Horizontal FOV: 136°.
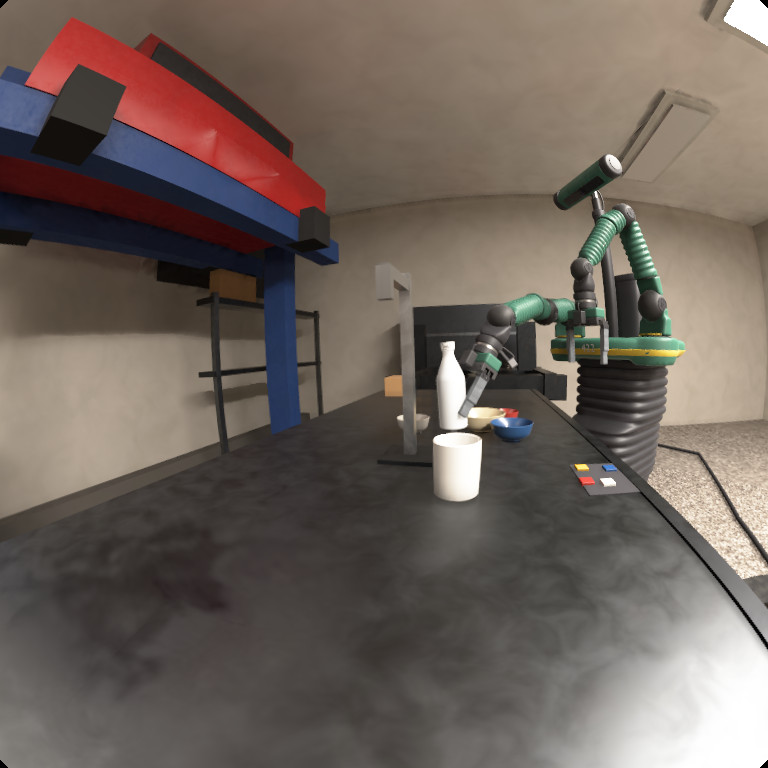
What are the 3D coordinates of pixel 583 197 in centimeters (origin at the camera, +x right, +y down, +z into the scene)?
(79.6, -74.4, 97.1)

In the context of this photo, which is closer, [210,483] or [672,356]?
[210,483]

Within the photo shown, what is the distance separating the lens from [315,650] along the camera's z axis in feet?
0.664

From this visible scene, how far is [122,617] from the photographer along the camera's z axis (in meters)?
0.185

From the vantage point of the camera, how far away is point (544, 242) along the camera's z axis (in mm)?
3733

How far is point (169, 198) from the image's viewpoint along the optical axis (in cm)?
120.6

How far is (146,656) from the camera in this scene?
151 mm

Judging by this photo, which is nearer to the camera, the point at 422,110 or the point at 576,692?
the point at 576,692

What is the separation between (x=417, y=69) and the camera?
5.344 feet

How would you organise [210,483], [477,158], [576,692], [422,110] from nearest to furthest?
[576,692] < [210,483] < [422,110] < [477,158]

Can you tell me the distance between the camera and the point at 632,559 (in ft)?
0.850

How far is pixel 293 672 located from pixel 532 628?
20.4cm

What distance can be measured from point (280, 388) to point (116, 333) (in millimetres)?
1661

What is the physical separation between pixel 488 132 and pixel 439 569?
3.570 meters

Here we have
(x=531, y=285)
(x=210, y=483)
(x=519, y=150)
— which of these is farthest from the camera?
(x=531, y=285)

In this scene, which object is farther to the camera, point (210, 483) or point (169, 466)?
point (169, 466)

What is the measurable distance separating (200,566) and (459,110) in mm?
3364

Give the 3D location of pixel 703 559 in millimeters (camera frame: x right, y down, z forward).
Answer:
(369, 203, 201)

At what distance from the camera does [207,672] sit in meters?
0.157

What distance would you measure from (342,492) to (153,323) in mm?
3064

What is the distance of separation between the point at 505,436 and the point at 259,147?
2188 millimetres

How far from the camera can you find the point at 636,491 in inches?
16.10

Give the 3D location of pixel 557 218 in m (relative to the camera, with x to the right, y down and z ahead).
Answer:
(2.394, -2.284, 3.624)
